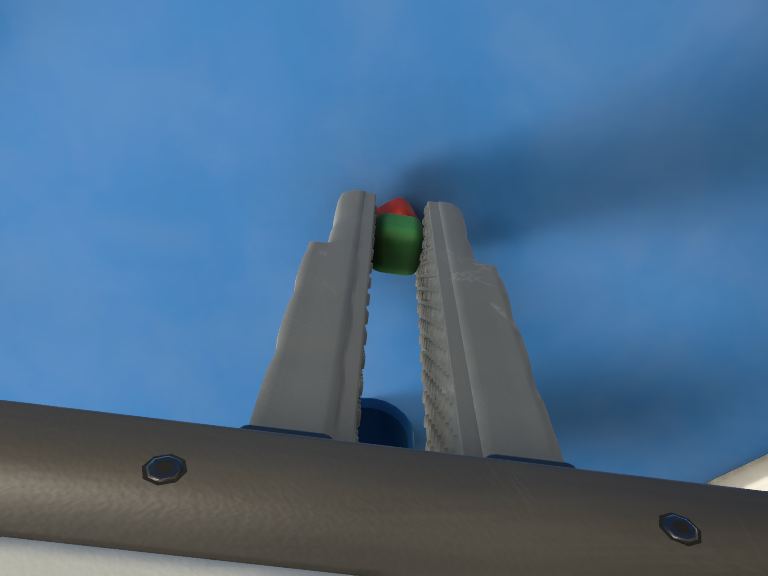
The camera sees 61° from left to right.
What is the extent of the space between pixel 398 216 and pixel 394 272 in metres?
0.018

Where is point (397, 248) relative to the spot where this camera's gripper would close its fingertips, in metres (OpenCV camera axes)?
(0.000, 0.006, -0.015)

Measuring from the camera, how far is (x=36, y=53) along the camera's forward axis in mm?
201

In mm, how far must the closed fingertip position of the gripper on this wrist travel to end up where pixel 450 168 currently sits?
29

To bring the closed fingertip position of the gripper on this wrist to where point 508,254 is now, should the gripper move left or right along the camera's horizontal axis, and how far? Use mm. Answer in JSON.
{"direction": "right", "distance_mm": 40}

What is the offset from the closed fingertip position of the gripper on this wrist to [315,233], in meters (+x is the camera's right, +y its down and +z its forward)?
(-0.028, -0.001, 0.018)

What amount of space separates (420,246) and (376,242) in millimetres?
13

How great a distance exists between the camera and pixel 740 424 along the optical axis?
0.848 feet

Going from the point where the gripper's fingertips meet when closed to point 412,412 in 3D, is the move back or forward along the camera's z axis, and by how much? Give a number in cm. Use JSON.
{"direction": "forward", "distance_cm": 5.2}

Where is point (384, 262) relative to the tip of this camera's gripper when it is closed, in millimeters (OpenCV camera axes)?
(-4, 10, -13)

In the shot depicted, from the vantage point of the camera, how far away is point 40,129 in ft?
0.693

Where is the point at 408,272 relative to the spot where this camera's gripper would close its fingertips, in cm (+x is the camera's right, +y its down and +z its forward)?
(0.3, 1.3, -1.1)

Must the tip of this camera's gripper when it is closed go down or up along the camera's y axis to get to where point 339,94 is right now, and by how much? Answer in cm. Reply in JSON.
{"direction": "up", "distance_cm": 4.3}

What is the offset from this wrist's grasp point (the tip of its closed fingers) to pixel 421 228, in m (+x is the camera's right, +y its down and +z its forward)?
(0.007, 0.000, -0.011)

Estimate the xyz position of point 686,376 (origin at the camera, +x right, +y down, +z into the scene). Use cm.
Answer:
(11.7, 3.4, 24.9)

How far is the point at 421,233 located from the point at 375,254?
0.015m

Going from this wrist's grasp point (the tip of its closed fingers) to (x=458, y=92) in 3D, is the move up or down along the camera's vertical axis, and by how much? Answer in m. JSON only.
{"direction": "up", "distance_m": 0.043}

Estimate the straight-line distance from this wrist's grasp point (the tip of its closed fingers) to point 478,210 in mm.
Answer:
32

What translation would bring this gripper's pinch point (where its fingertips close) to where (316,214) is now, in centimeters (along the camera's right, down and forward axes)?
(-2.7, -0.7, 1.5)

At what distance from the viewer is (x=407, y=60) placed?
199 mm
